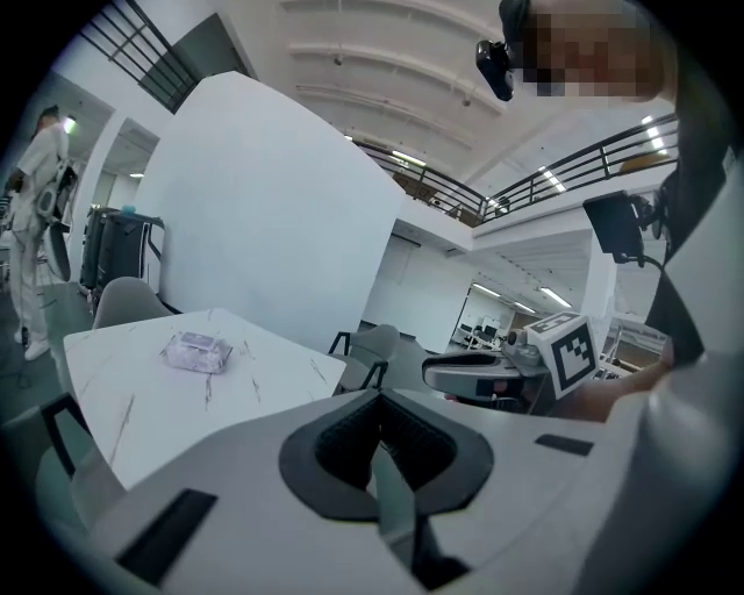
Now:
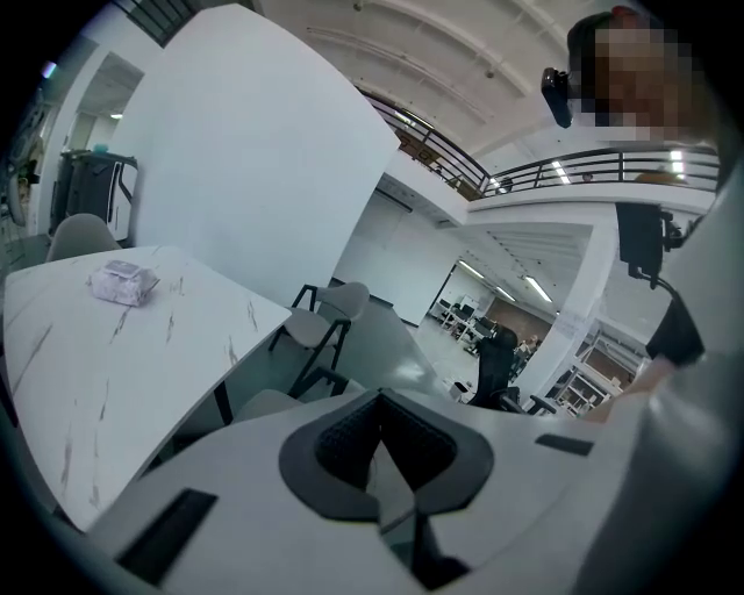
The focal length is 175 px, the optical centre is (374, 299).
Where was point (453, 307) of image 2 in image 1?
[475, 330]
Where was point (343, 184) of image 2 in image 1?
[361, 237]
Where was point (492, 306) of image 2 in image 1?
[513, 322]
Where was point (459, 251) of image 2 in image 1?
[472, 275]
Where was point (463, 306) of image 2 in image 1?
[485, 327]
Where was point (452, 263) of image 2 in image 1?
[467, 287]
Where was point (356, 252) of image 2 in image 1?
[373, 292]
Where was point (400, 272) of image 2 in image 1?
[418, 304]
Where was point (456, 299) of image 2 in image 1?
[476, 321]
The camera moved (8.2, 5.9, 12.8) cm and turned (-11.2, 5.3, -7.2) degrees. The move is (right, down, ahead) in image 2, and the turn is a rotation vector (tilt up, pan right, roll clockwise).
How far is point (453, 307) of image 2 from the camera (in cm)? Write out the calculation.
Same point in image 1: (475, 330)
Lens distortion: too large to triangulate
Depth ~ 455.4 cm
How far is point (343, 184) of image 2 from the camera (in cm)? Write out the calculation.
Same point in image 1: (361, 237)
Lens distortion: too large to triangulate
Depth ~ 119.8 cm
